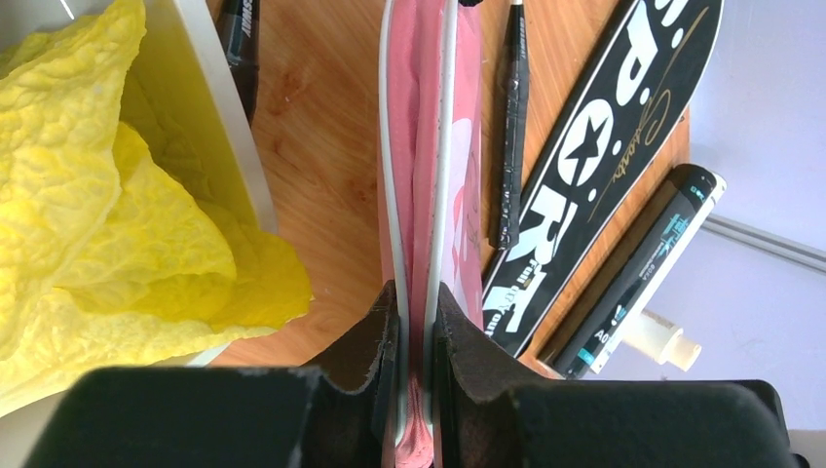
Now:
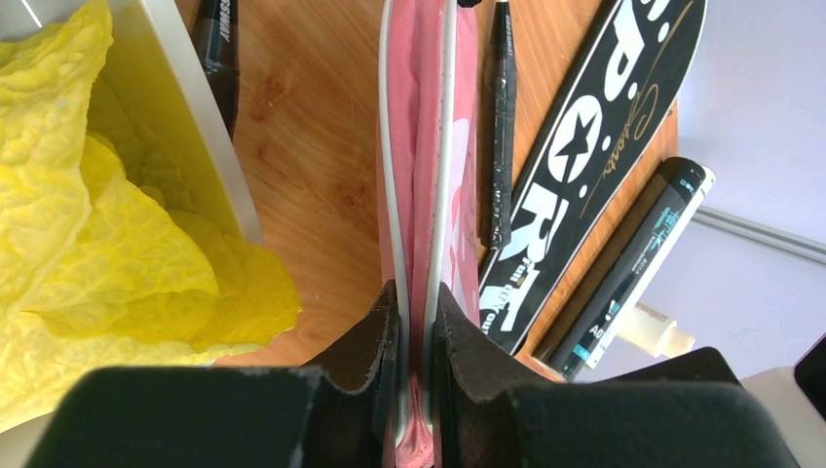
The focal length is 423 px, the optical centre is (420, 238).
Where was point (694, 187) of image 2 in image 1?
[704, 195]
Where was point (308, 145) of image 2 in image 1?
[322, 141]
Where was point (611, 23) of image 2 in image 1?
[624, 28]
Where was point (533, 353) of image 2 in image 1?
[537, 356]
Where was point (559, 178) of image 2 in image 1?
[568, 181]
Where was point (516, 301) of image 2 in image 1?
[522, 303]
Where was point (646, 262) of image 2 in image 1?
[654, 268]
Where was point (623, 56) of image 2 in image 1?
[636, 61]
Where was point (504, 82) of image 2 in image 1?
[516, 84]
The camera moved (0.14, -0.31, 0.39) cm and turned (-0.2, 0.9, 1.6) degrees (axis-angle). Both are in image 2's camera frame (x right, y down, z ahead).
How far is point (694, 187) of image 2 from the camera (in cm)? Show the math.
Same point in image 1: (704, 195)
Lens distortion: small
Corrected for the turn = (704, 195) rotated by (0.2, -0.9, -1.6) degrees = (693, 186)
Disparity in x = 693 − 694 = -1 px, too small to triangulate
Depth ≈ 64.9 cm
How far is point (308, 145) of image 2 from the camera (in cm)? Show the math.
Same point in image 1: (322, 141)
Lens distortion: small
Corrected for the turn = (322, 141) rotated by (0.2, -0.9, -1.6) degrees = (312, 142)
Disparity in x = 312 − 308 = 4 px, too small to triangulate
Depth ≈ 25.3 cm
